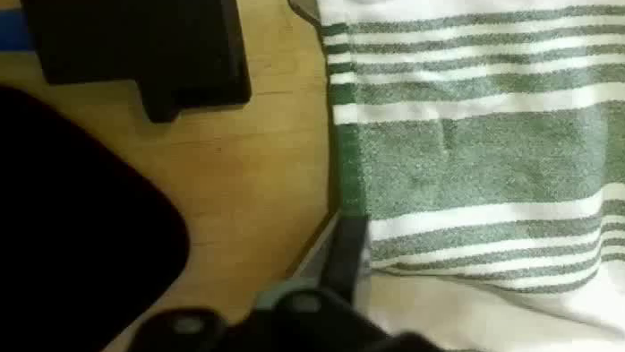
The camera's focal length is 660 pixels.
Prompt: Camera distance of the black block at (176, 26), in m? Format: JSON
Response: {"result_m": 0.310}

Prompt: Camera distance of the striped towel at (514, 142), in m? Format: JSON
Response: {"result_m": 0.374}

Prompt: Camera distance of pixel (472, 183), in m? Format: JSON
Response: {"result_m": 0.382}

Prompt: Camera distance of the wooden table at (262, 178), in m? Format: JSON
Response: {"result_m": 0.392}

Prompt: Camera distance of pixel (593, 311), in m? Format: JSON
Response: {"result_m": 0.409}

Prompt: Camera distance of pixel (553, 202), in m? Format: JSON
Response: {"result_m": 0.383}

